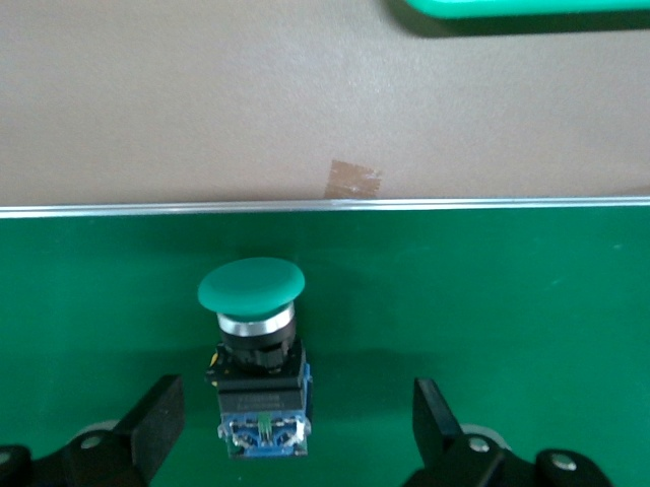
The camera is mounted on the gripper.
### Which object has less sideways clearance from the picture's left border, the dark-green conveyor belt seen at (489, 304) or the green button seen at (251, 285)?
The green button

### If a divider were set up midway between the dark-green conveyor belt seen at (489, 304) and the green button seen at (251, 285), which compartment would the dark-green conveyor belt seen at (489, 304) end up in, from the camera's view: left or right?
Right

